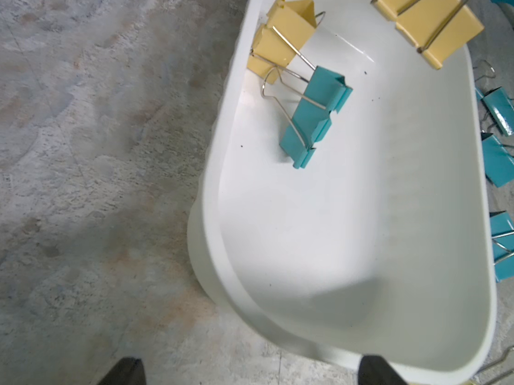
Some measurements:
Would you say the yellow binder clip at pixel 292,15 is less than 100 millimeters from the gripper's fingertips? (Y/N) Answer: N.
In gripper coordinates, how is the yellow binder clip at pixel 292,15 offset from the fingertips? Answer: Right 25 millimeters, up 95 millimeters, forward 153 millimeters.
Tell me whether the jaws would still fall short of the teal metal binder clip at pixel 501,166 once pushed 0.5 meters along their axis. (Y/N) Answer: N.
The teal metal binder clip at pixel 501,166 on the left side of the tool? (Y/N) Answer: N.
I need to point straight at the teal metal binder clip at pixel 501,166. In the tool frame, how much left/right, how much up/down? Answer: Right 254 millimeters, down 29 millimeters.
